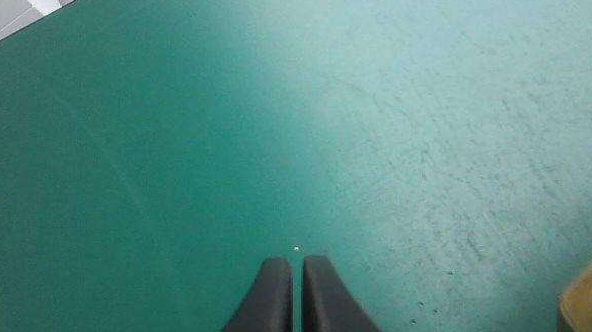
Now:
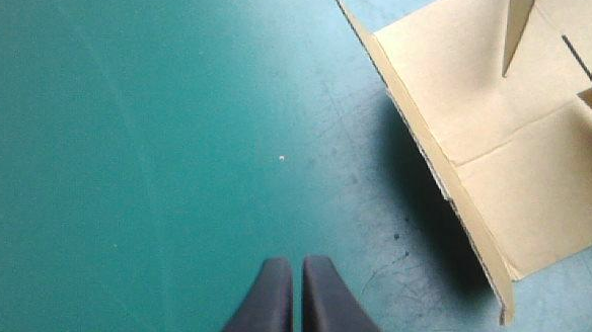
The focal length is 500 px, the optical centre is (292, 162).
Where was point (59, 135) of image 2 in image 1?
[82, 238]
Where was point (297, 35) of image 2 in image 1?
[297, 126]
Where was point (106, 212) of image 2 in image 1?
[135, 312]
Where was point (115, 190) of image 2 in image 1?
[140, 290]
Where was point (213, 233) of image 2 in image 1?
hidden
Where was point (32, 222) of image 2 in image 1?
[66, 327]
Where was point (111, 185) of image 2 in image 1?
[136, 286]
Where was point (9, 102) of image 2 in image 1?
[31, 208]
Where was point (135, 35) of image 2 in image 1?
[144, 134]
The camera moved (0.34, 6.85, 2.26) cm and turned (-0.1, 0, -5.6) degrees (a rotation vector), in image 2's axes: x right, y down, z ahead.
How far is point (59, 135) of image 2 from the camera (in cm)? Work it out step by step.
Match in image 1: (82, 238)
Lens distortion: small
Without the rotation = (82, 238) rotated by (0.1, 0, 5.6) degrees = (76, 216)
Disparity in y = 216 - 135 = 81 px
Pixels from centre = 216 - 162 = 54 px
Depth = (focal length * move down - pixels from centre * move ahead) / disparity = (500 * 6.85 - 54 * 2.26) / 81 = (3425 - 122.04) / 81 = 3302.96 / 81 = 40.8 cm
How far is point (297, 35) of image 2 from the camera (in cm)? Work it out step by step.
Match in image 1: (297, 126)
Lens distortion: small
Without the rotation = (297, 126) rotated by (0.1, 0, 5.6) degrees = (301, 126)
Disparity in y = 126 - 35 = 91 px
Pixels from centre = 126 - 162 = -36 px
Depth = (focal length * move down - pixels from centre * move ahead) / disparity = (500 * 6.85 - (-36) * 2.26) / 91 = (3425 - (-81.36)) / 91 = 3506.36 / 91 = 38.5 cm
